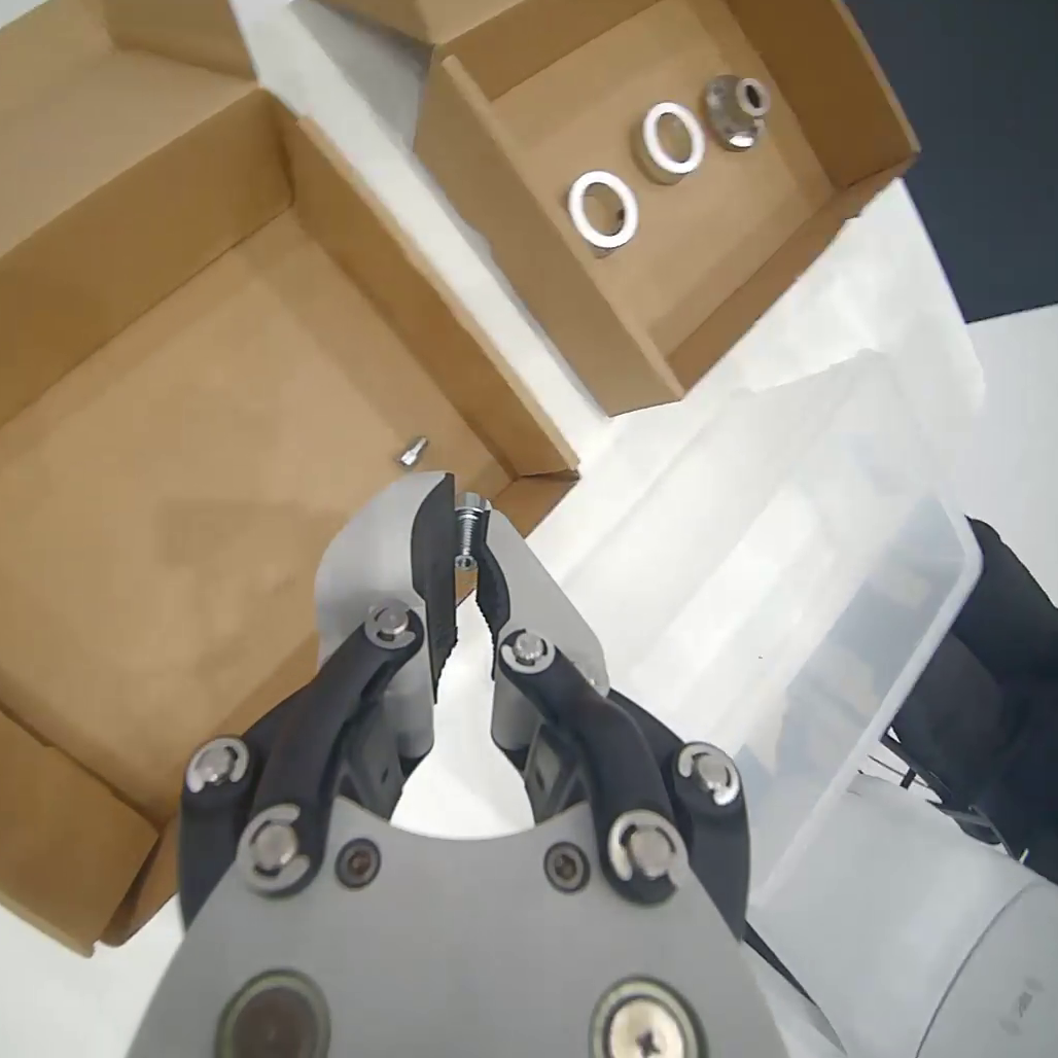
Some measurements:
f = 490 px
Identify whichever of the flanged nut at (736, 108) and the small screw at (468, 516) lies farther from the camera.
The flanged nut
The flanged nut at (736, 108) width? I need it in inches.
About 1.6 inches
